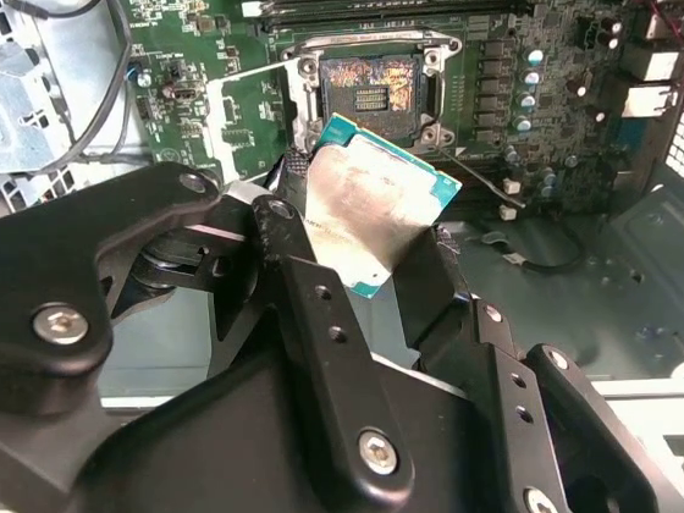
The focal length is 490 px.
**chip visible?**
yes

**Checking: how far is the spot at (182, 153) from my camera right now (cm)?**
31.0 cm

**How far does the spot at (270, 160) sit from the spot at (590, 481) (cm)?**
26.2 cm

